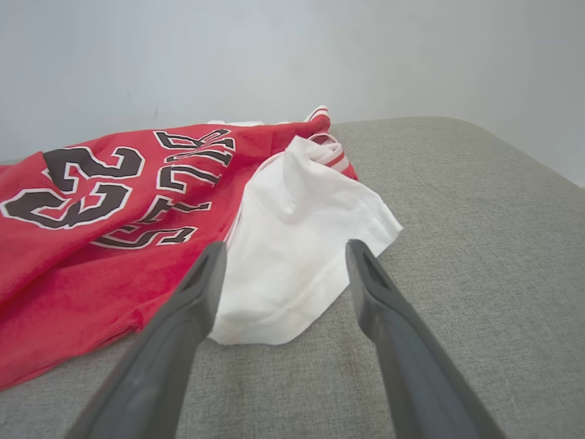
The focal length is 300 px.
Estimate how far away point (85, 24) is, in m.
0.437
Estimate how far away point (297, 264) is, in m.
0.165
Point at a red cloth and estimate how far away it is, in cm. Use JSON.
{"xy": [30, 291], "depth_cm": 16.9}
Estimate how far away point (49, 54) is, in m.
0.452
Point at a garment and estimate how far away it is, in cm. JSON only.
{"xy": [308, 210], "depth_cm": 17.9}
